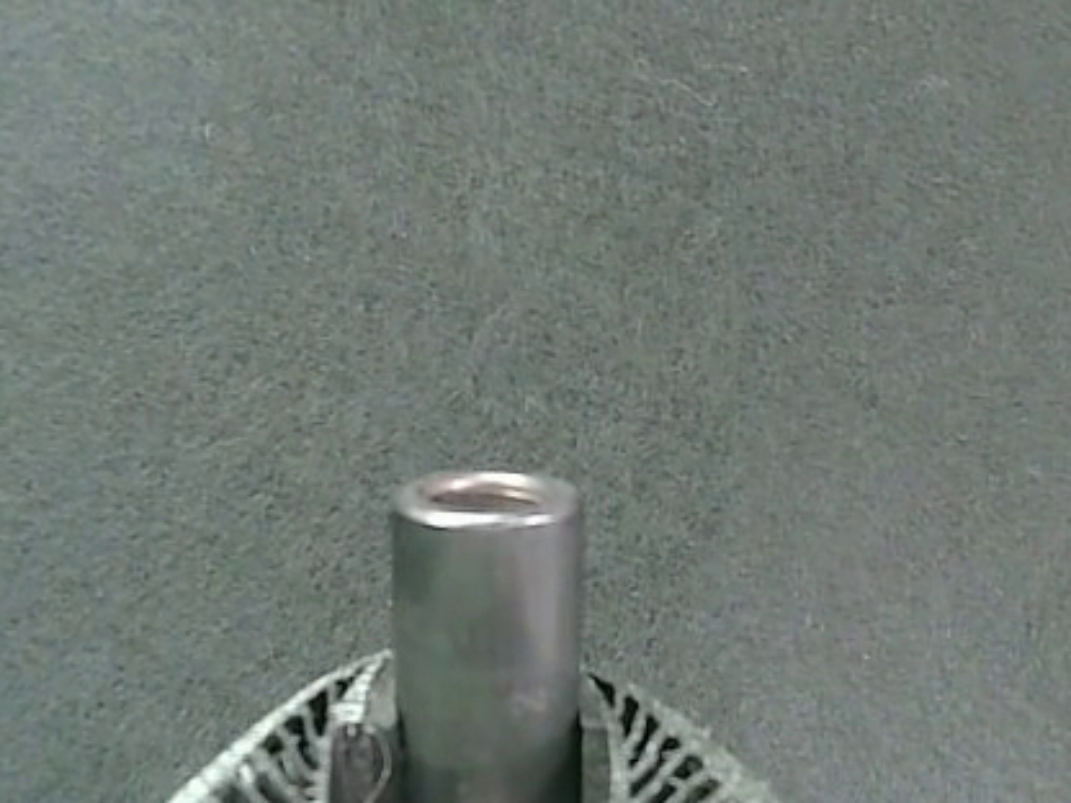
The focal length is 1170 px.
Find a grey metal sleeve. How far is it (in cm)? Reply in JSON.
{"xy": [487, 642], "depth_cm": 11.6}
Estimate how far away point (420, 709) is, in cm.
11.9
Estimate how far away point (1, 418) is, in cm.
19.0
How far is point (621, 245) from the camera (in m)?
0.240
